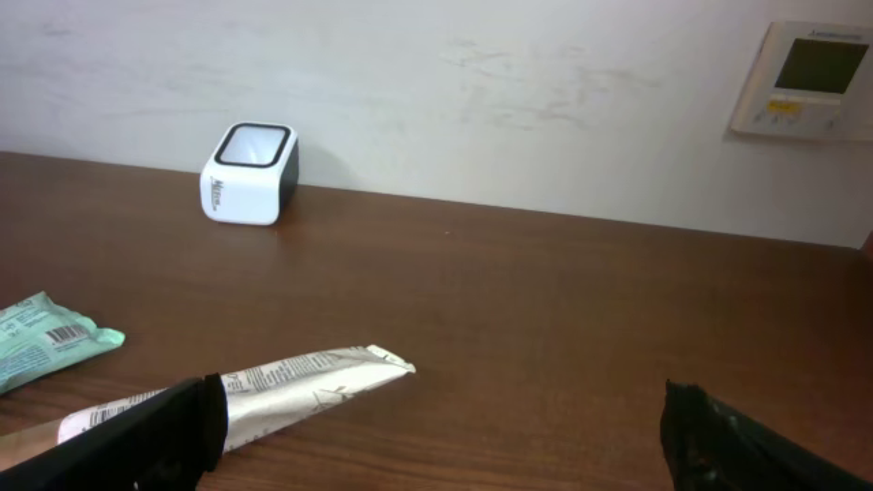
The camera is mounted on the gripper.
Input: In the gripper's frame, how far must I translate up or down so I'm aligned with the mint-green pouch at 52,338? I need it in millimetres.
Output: It's 113 mm down in the gripper's frame.
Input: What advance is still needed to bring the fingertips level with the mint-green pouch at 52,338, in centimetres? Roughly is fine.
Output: 17 cm or so.
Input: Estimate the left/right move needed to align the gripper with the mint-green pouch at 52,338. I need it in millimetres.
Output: Probably 262 mm to the left.
